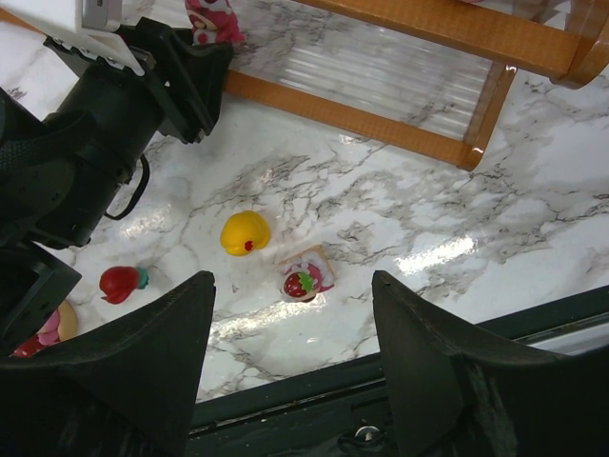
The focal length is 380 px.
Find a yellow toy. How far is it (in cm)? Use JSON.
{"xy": [245, 232], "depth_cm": 32.7}
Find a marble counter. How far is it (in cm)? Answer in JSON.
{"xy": [533, 219], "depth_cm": 34.5}
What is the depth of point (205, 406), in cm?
41.6
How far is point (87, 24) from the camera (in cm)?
18.4
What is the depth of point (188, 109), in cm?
27.6
